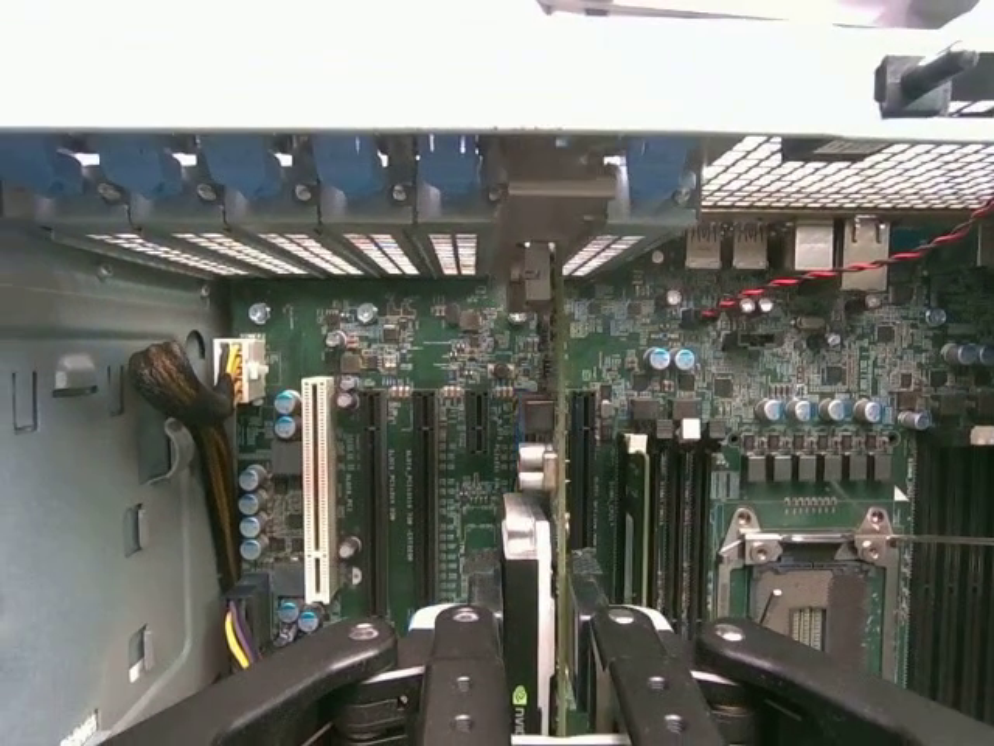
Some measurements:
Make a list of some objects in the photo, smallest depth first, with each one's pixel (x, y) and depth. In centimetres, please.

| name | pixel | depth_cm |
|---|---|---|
| black cable bundle | [163, 375] | 17.1 |
| green motherboard | [757, 460] | 24.0 |

